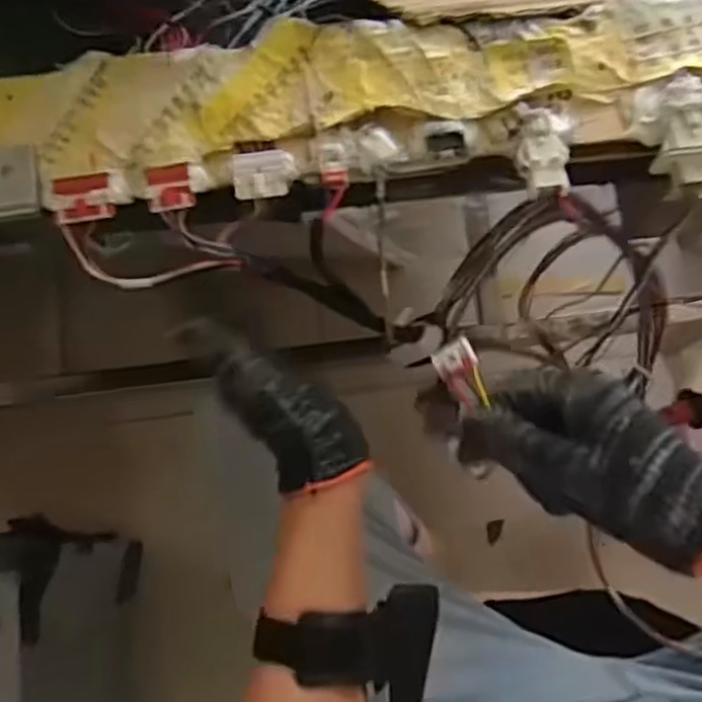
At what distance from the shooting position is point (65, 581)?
871 millimetres

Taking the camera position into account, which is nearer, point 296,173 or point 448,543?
point 296,173

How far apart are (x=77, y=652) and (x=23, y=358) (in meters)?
0.454

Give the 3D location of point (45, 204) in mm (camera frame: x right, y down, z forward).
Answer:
(-164, -80, 418)

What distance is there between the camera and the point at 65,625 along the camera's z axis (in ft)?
2.846

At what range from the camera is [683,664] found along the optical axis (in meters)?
0.554

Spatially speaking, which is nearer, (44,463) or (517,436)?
(517,436)

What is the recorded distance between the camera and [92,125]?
1.396 feet

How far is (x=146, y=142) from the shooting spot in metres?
0.420

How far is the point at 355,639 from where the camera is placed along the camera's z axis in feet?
1.434

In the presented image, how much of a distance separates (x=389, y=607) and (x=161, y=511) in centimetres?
83.8

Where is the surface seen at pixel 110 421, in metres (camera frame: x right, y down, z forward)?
(-0.354, 0.102, 1.175)

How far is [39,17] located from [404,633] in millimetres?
428

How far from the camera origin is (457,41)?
41.8 centimetres

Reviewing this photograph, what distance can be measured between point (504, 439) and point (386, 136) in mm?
175

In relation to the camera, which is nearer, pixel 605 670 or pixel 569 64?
pixel 569 64

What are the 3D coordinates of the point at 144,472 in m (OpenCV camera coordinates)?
(-0.311, 0.181, 1.204)

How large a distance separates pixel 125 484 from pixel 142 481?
0.082 feet

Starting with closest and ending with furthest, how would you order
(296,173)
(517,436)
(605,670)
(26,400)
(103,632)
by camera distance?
(517,436)
(296,173)
(605,670)
(103,632)
(26,400)

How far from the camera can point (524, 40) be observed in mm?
413

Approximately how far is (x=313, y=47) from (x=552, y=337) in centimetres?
25.2

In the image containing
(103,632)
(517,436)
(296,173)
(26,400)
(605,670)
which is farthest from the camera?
(26,400)

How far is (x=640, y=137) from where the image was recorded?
0.408m
